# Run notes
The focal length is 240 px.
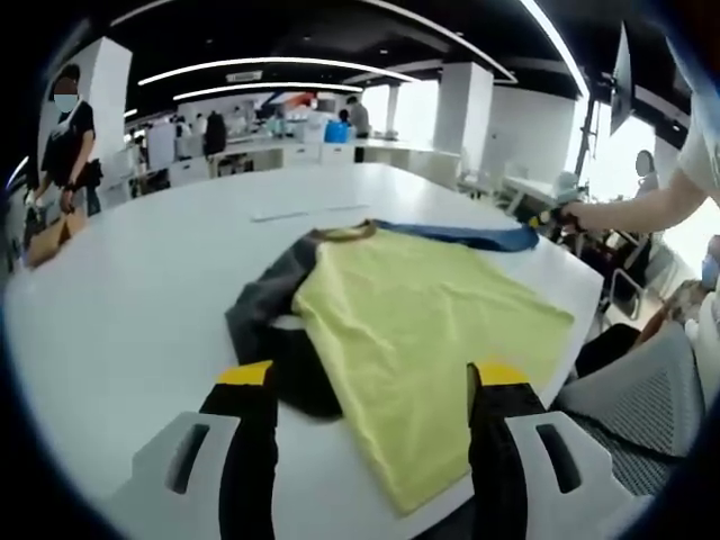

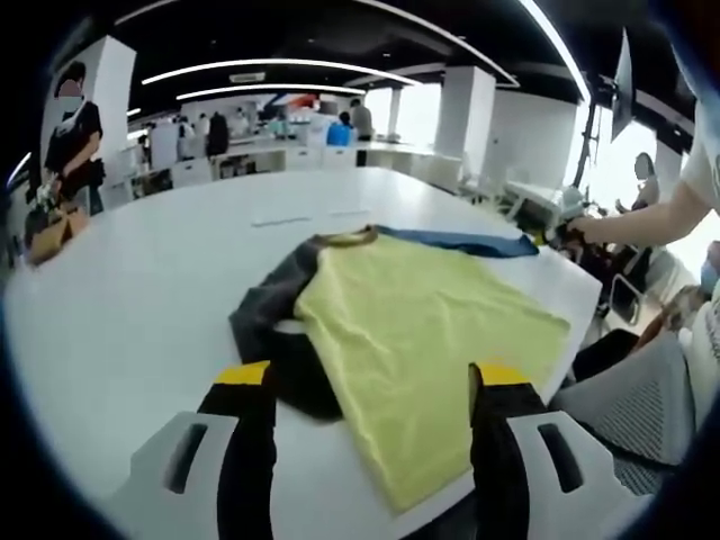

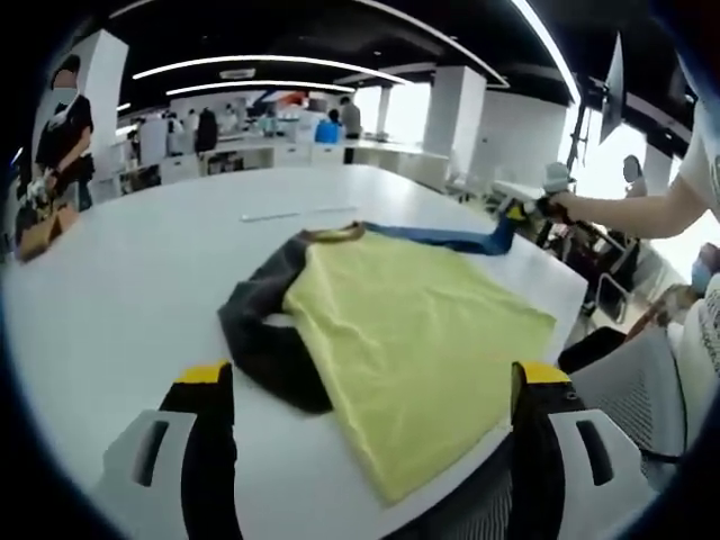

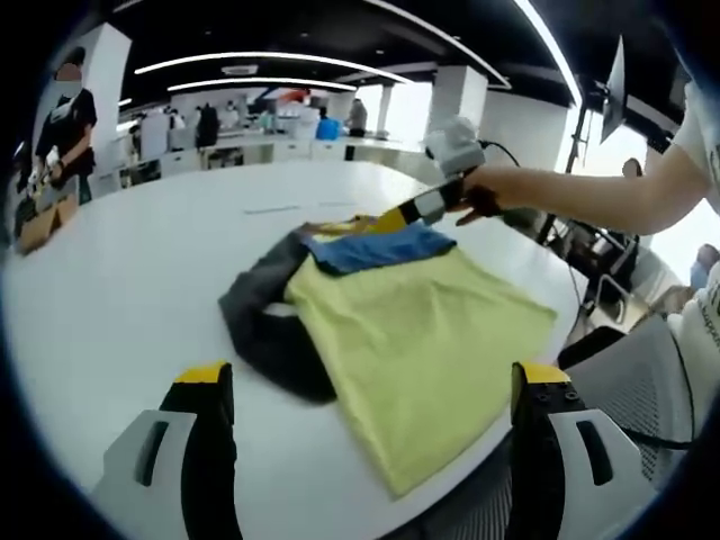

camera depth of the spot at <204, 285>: 275 millimetres
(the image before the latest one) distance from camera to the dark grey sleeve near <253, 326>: 227 millimetres
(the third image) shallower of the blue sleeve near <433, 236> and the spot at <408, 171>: the blue sleeve near <433, 236>
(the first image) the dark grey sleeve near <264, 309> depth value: 241 millimetres
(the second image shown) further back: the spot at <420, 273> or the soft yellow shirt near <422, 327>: the spot at <420, 273>
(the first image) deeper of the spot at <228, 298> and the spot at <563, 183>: the spot at <563, 183>
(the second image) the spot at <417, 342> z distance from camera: 259 millimetres
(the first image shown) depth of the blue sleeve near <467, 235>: 467 millimetres
